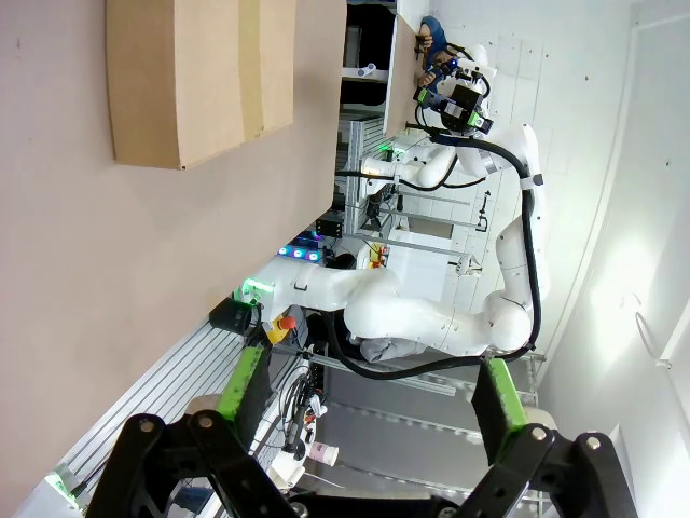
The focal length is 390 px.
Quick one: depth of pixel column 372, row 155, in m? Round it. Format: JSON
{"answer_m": 2.0}

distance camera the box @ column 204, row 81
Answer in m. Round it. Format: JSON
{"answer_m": 0.3}

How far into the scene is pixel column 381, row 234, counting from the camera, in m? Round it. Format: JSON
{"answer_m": 2.3}

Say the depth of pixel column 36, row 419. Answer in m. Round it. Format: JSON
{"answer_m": 0.3}

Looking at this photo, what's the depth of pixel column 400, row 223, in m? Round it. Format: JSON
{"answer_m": 2.8}

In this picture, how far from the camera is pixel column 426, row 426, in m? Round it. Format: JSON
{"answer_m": 3.0}

